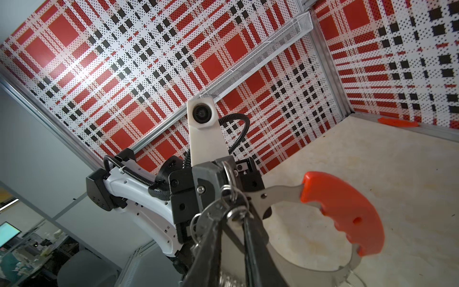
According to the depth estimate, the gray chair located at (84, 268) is 40 in from the camera.
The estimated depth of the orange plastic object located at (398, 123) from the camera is 21 in.
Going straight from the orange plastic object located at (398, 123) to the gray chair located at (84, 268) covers 70 in.
